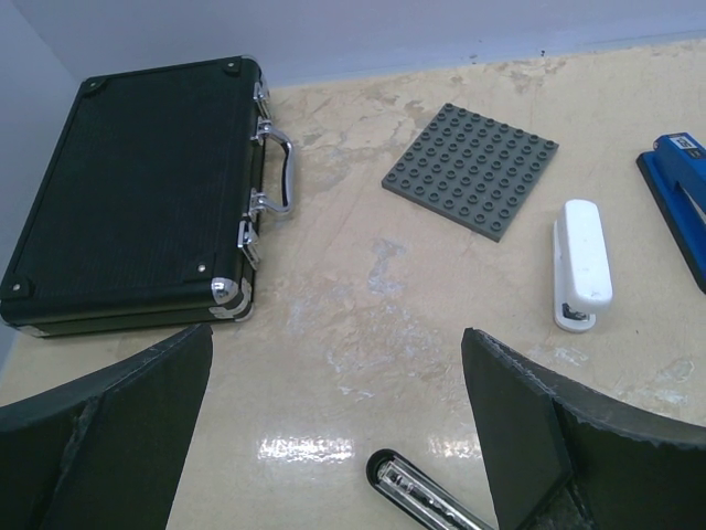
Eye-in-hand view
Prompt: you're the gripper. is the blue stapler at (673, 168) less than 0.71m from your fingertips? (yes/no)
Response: yes

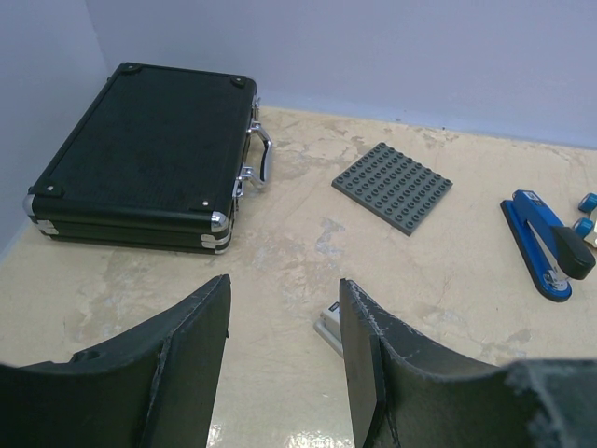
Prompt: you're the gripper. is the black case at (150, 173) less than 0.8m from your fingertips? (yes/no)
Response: yes

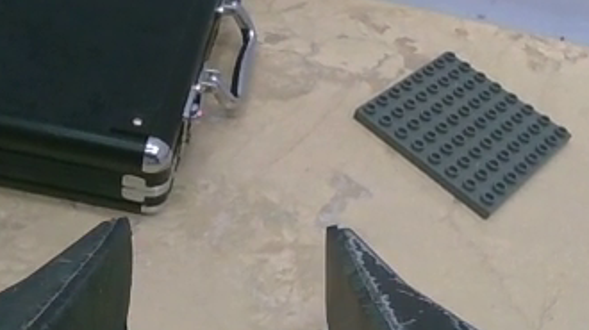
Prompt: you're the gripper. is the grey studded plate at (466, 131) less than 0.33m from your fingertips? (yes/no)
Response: no

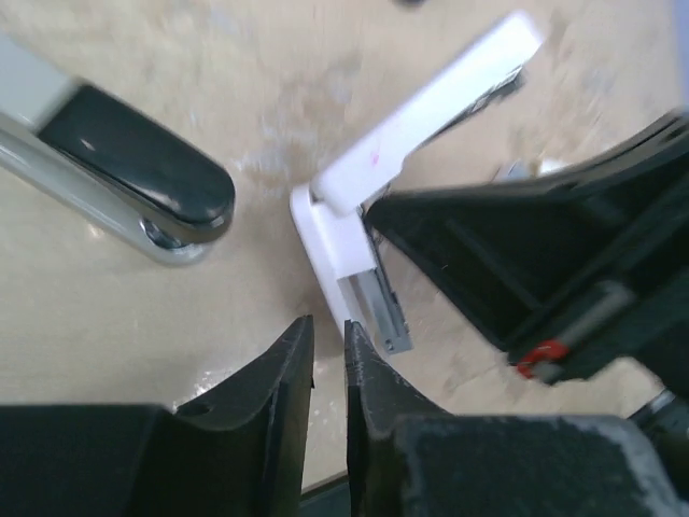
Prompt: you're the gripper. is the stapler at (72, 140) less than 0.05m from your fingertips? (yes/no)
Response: no

